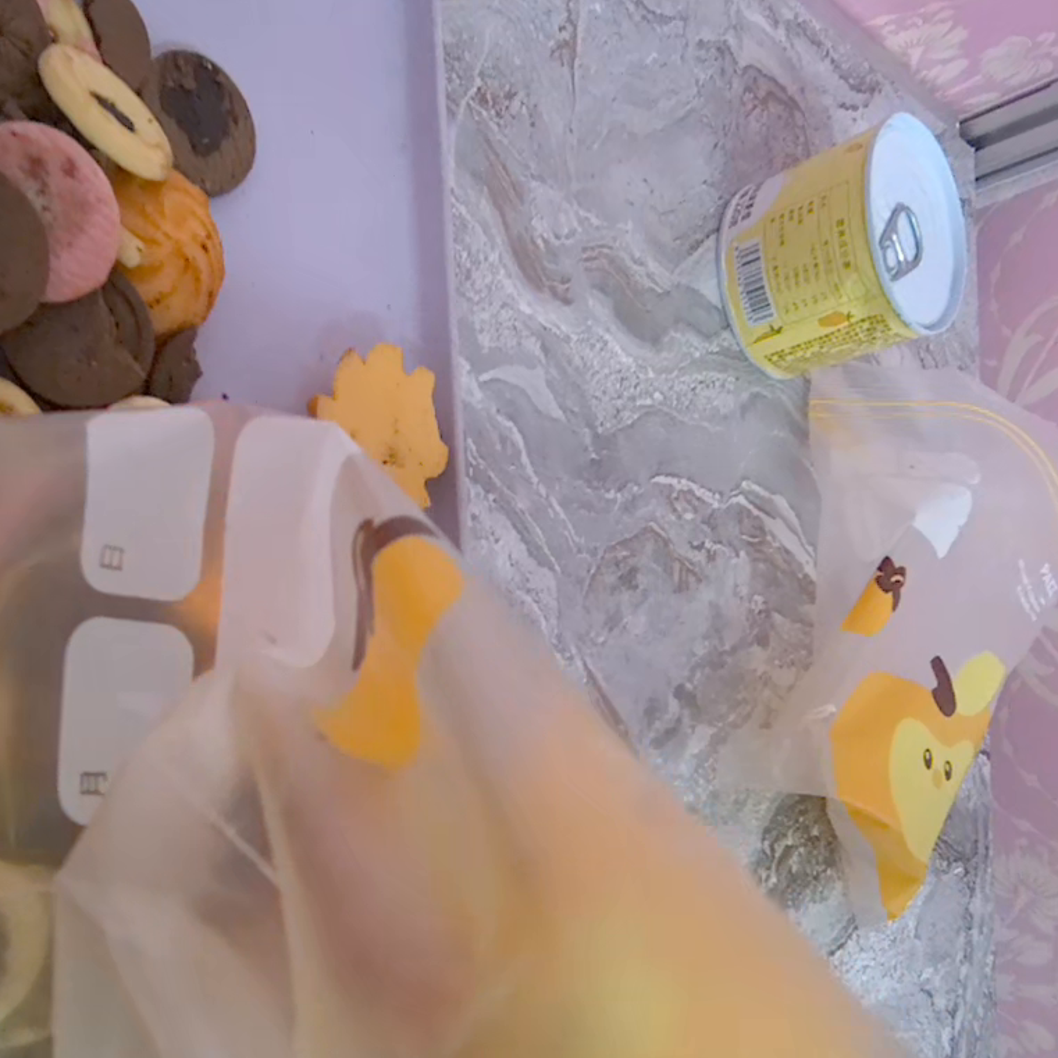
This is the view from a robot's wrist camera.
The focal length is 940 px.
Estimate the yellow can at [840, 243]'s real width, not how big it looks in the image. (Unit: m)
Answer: 0.095 m
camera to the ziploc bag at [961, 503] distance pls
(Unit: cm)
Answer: 36.3 cm
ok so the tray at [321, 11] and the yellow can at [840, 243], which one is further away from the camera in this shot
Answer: The yellow can
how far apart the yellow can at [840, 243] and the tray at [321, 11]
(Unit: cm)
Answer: 19.7 cm
